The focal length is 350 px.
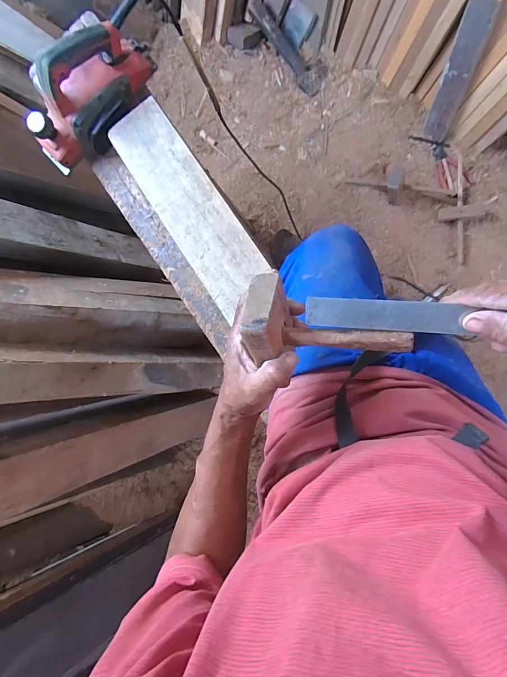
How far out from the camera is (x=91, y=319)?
77.2 centimetres

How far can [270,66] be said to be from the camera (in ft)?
4.04

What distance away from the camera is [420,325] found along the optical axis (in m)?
0.32

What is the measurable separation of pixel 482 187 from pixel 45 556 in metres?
1.57

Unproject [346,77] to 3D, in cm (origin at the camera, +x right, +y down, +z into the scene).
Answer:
(31.5, -88.7, 120.5)

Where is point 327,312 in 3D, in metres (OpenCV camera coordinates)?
(0.070, -0.025, 0.335)

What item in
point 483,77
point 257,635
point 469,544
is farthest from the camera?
point 483,77

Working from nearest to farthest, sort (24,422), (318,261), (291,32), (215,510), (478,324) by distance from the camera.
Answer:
(478,324), (215,510), (318,261), (24,422), (291,32)

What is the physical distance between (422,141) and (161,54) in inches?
37.57

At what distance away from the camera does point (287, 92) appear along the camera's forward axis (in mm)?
1232

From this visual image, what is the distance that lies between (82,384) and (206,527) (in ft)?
1.37

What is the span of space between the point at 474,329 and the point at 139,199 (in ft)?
2.14

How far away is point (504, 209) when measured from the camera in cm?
113.2

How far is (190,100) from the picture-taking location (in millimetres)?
1254

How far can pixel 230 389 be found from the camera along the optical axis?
367 millimetres

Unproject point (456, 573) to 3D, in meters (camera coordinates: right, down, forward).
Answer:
(0.133, 0.154, 0.232)

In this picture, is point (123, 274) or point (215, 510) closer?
point (215, 510)

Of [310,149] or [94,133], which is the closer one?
[94,133]

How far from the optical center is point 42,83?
1.978 ft

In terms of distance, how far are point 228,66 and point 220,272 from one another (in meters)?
1.02

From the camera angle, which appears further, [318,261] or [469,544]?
[318,261]

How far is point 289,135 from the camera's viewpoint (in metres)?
1.25

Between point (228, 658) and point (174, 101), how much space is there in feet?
4.87
